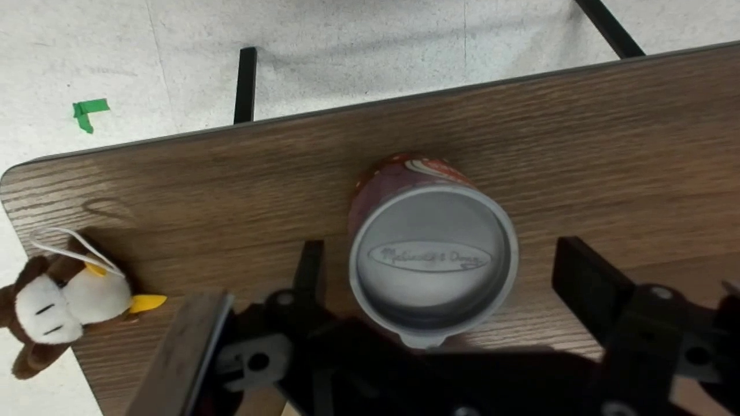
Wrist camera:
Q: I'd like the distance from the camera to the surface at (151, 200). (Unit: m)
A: It's roughly 0.218 m from the lens.
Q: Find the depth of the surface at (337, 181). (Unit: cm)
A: I'd say 21.6 cm.
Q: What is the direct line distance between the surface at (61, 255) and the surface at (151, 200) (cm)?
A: Estimated: 5.2 cm.
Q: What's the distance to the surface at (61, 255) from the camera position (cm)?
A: I'd estimate 21.5 cm.
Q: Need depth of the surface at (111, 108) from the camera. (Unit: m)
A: The camera is 0.959 m from the surface at (111, 108).
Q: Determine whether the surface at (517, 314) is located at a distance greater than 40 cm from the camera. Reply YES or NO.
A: NO
